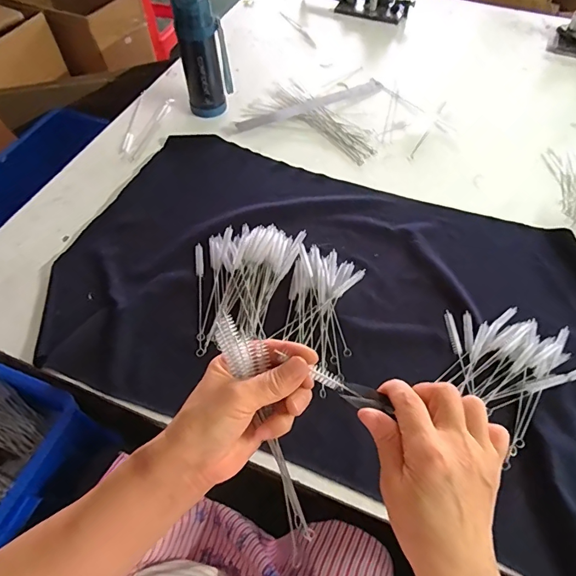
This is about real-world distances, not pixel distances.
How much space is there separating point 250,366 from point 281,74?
74.2 cm

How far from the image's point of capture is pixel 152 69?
1.09m

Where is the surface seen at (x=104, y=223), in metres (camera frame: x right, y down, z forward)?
(-0.283, -0.099, 0.661)

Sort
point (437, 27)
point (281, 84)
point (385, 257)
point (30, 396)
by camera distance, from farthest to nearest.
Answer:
point (437, 27) > point (281, 84) > point (30, 396) > point (385, 257)

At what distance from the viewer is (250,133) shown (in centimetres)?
76.7

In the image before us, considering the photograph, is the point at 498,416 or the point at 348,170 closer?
the point at 498,416

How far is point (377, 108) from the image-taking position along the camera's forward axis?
31.72 inches

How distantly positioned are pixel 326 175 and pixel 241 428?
0.53 metres

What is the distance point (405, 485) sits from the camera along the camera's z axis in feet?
0.86

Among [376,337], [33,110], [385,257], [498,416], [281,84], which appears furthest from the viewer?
[33,110]

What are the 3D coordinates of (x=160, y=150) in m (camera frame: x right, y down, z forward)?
(-0.222, -0.238, 0.745)

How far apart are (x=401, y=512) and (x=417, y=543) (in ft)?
0.06

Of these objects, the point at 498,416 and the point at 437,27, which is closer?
the point at 498,416

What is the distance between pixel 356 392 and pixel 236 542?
14.55 inches

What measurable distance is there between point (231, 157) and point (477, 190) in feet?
1.36

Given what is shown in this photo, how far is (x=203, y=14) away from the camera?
666 mm

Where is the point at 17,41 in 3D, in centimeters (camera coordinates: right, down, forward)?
(-81.2, -73.9, 130.8)

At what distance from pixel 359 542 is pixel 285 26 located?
1023 millimetres

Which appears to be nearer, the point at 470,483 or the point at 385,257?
the point at 470,483

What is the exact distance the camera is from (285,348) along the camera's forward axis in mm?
307

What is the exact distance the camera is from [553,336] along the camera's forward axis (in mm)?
533

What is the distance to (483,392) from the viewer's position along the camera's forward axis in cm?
50.1

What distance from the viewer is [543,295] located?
1.879ft
